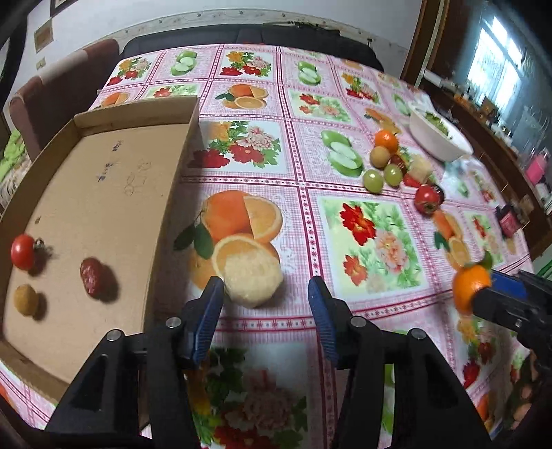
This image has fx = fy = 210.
The point at (105,255) — depth?
(A) 214 mm
(B) 362 mm
(C) 126 mm
C
The point at (250,48) — depth?
(A) 334 mm
(B) 165 mm
A
The point at (320,258) — depth?
(A) 72 mm
(B) 34 mm
(C) 154 mm
C
The point at (130,319) — depth?
(A) 107 mm
(B) 191 mm
A
The point at (159,137) — depth?
(A) 210 mm
(B) 112 mm
(C) 394 mm
A
The point at (115,275) — depth?
(A) 37 mm
(B) 217 mm
(C) 67 mm
(D) 120 mm
D
If I'm looking through this camera, how far away is the point at (226,326)?
(A) 248 mm
(B) 121 mm
B
How far is the point at (320,258) to the point at (130,319)?
(A) 38 mm
(B) 141 mm
(C) 73 mm
(D) 272 mm
B
